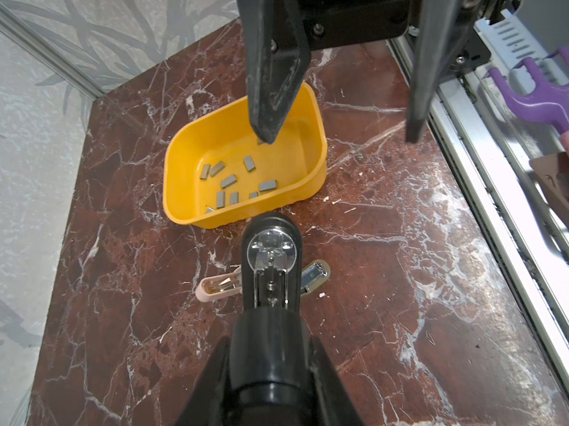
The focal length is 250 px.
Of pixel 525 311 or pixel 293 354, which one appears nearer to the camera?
pixel 293 354

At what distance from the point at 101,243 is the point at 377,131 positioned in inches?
20.65

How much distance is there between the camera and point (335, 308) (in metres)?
0.293

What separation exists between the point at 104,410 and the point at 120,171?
402mm

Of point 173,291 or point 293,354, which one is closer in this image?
point 293,354

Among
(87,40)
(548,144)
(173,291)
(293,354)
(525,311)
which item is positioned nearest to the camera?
(293,354)

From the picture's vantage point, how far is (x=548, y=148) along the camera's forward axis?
27.2 cm

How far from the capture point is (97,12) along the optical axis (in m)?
0.538

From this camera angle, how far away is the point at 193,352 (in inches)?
13.07

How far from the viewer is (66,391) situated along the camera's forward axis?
0.379 metres

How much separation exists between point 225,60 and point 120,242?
407 millimetres

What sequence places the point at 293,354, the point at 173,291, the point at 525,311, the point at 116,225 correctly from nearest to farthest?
the point at 293,354 → the point at 525,311 → the point at 173,291 → the point at 116,225

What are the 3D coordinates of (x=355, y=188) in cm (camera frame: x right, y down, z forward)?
(9.4, -3.1, 33.2)

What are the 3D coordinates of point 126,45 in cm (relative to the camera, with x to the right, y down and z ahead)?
(-40.8, -40.4, 60.7)

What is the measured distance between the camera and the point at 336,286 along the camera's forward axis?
0.300 m

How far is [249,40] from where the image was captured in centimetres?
9.2

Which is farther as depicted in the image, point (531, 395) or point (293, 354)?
point (531, 395)

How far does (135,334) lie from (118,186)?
288 millimetres

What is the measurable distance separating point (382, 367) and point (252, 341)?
245 millimetres

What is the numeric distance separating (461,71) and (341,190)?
21.0 centimetres

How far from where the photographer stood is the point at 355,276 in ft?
0.974

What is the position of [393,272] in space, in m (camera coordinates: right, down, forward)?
(0.122, 0.062, 0.286)

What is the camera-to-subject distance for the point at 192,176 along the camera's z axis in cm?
42.0
